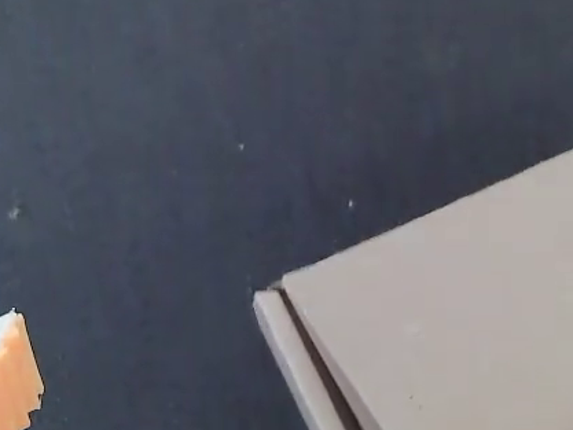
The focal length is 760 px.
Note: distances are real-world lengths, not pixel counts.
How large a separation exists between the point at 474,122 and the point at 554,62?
5.1cm

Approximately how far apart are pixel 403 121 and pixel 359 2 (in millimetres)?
59

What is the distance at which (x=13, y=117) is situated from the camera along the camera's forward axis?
29.6 cm

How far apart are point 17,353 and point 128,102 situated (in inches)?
7.62

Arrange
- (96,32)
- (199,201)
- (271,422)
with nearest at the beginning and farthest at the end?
(271,422)
(199,201)
(96,32)

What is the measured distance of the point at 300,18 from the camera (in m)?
0.313

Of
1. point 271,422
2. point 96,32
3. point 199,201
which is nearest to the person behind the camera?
point 271,422

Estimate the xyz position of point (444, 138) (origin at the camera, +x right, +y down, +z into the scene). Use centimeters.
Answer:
(6.3, -3.1, 29.9)

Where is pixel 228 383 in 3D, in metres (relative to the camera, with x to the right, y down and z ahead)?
(-0.021, 0.061, 0.269)

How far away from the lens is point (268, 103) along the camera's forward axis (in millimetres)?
301

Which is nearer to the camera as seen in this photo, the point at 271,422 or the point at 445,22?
the point at 271,422

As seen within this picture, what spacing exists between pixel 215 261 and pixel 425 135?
97 millimetres

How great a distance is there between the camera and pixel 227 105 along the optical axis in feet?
0.985

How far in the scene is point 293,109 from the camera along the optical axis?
0.301 meters

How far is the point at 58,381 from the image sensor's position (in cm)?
26.6

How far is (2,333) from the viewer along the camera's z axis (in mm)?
118

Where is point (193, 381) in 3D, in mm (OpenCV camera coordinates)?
(-34, 60, 269)

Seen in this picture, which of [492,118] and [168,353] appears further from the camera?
[492,118]

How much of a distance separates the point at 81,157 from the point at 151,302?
0.066 metres

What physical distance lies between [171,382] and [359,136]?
120mm

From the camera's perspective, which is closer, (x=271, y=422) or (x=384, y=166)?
(x=271, y=422)

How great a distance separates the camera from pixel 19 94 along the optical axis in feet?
0.982

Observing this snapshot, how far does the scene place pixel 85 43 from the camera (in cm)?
30.7
